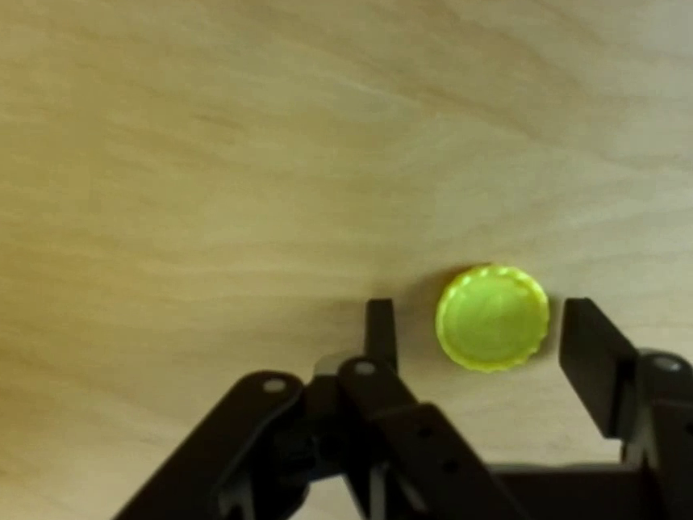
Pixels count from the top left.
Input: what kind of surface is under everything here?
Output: it's a flat, light-coloured surface with a wood grain.
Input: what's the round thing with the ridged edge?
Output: it looks like a yellow-green bottle cap or a small fluted dish.
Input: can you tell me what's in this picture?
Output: a black robot gripper has its open fingers on either side of a small round yellow-green object on a pale wooden surface.
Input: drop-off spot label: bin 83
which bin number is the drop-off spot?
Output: bin 83
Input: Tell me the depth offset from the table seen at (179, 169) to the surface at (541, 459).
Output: By about 26 mm.
